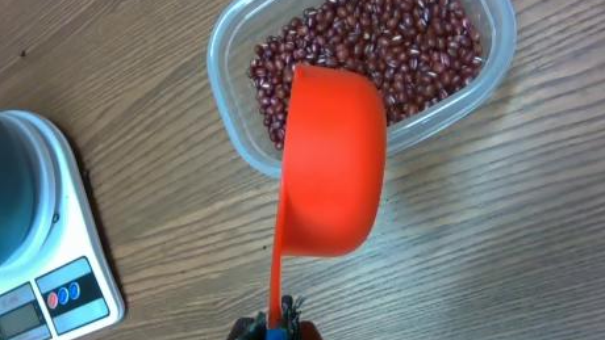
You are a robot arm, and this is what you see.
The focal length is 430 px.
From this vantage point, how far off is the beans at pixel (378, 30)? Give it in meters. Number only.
0.256
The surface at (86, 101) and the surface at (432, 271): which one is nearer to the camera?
surface at (432, 271)
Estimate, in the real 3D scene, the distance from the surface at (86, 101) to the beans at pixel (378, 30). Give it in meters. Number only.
0.276
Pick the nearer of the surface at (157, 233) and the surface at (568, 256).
surface at (568, 256)
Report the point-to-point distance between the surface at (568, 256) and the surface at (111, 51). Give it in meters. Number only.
0.384
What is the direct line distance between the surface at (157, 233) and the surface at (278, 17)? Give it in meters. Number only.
0.200
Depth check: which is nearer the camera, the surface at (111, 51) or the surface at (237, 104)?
surface at (237, 104)
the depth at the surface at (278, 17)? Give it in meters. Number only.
0.268
